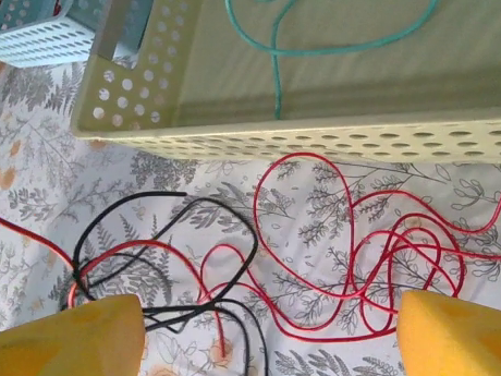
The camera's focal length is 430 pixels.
Question: From the camera, how far is the basket @ (x=474, y=87)? Reply in plain English.
Answer: The range from the camera to the basket @ (x=474, y=87) is 22.7 centimetres.

Question: Could you tell me the side and height adjustment to line the gripper up with the basket @ (x=474, y=87)? Reply in plain English.
Answer: Lining the jaws up with the basket @ (x=474, y=87) requires a translation of 11.2 centimetres to the right and 0.7 centimetres up.

